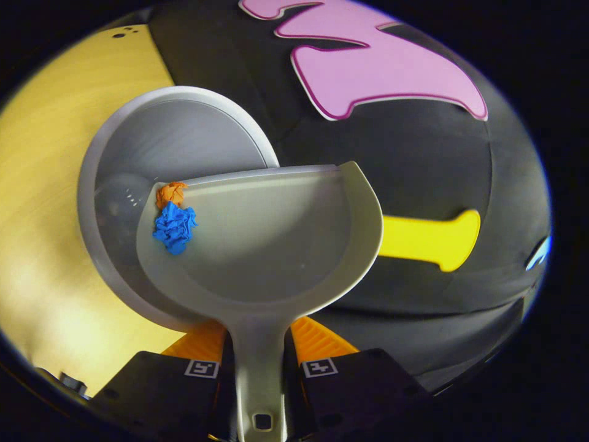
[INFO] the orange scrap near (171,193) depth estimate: 0.15 meters
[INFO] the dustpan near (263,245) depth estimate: 0.17 meters
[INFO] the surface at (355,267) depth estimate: 0.14 meters
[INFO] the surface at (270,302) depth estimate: 0.14 meters
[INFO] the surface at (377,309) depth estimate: 0.50 meters
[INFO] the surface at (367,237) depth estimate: 0.15 meters
